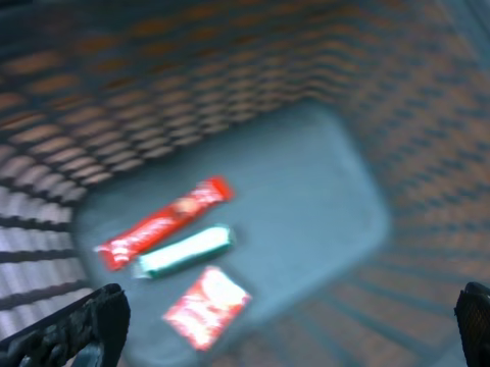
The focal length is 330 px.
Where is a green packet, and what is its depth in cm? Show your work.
Position in the image: (197, 249)
Opposite edges: (178, 242), (188, 265)
Size in the image = √((188 - 178)² + (265 - 242)²) = 25 px
Physical size ≈ 2.8 cm
Distance = focal length × physical size / size in the image = 330 × 2.8 / 25 = 37.0 cm
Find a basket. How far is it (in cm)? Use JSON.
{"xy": [331, 101], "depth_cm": 43.5}
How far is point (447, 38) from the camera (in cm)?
26.3
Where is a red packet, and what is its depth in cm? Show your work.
Position in the image: (213, 302)
Opposite edges: (183, 335), (231, 281)
Size in the image = √((231 - 183)² + (335 - 281)²) = 72 px
Physical size ≈ 7.7 cm
Distance = focal length × physical size / size in the image = 330 × 7.7 / 72 = 35.3 cm
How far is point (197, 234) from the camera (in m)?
0.37
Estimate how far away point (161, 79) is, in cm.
27.4
